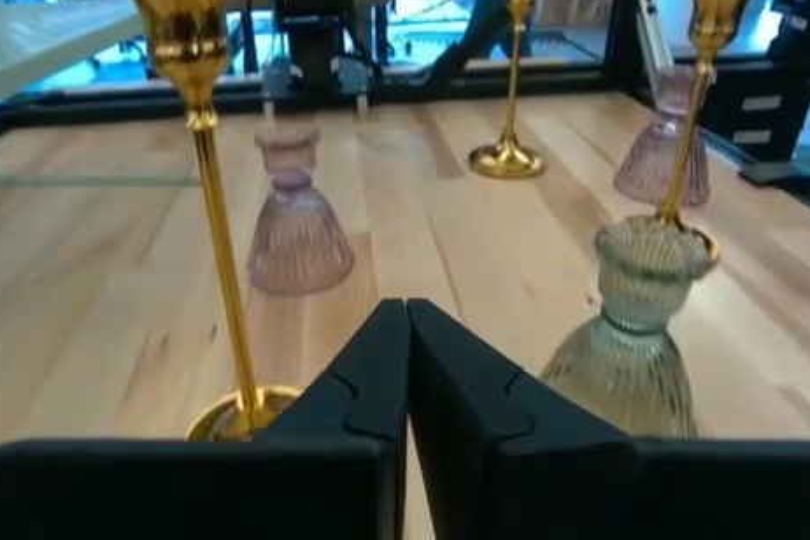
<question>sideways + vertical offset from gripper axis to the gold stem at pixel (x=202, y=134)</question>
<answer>Left 5.9 cm and up 2.3 cm</answer>
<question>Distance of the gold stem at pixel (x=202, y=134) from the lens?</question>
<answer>17.9 cm</answer>
